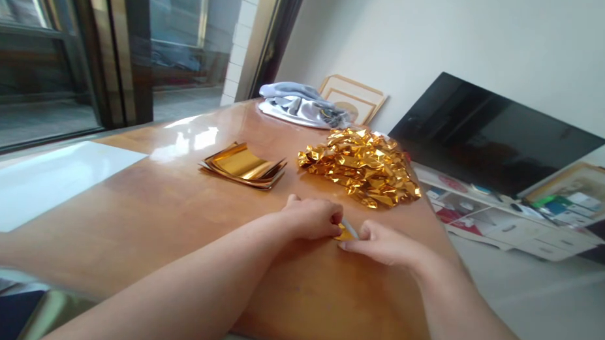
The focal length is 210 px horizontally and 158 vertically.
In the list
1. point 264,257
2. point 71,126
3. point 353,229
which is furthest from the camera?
point 71,126

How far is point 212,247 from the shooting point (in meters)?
0.233

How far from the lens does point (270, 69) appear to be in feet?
4.281

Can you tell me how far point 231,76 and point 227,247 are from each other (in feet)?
5.044

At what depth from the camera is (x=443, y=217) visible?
5.497 ft

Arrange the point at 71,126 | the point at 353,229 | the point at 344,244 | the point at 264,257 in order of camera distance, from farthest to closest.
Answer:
1. the point at 71,126
2. the point at 353,229
3. the point at 344,244
4. the point at 264,257

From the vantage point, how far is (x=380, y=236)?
0.316 metres

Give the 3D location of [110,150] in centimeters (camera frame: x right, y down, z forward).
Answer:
(-36.8, -5.1, 44.3)

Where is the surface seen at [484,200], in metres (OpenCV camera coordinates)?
(1.386, 0.308, 1.463)

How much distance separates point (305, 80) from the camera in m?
1.580

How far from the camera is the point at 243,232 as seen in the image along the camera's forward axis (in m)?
0.255

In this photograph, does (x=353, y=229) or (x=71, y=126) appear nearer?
(x=353, y=229)

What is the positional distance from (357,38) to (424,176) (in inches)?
52.81

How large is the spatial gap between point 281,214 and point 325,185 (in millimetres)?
266

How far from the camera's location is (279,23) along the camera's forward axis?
42.76 inches

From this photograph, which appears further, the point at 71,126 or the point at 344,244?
the point at 71,126

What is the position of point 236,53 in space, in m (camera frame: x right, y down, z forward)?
(-0.394, -0.948, 1.299)

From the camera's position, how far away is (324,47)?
1374 mm

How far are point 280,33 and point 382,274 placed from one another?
148.7cm

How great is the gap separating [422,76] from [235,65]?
46.70 inches

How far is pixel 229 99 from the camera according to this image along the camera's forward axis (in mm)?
1519

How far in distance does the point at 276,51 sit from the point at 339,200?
1.276 m

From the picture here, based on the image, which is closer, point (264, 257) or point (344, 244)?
point (264, 257)
